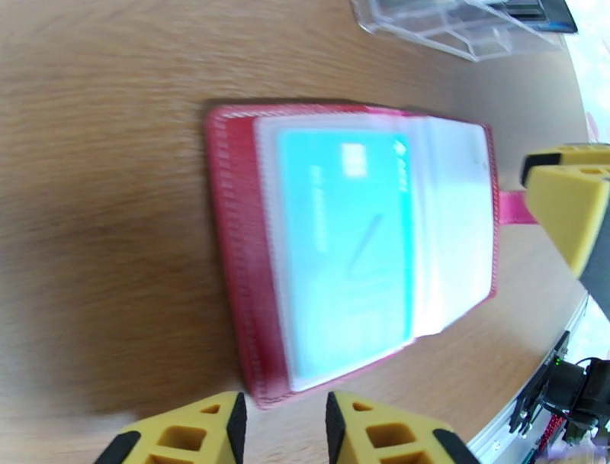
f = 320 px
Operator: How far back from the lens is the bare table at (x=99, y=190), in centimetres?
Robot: 7.9 centimetres
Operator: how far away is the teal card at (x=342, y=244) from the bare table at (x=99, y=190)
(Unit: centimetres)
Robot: 7.9 centimetres
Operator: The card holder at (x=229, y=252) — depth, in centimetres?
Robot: 9.4 centimetres
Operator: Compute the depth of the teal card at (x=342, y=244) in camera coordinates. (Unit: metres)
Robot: 0.107 metres
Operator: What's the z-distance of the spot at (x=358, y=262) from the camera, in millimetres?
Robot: 111 millimetres
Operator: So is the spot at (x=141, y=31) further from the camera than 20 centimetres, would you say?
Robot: no
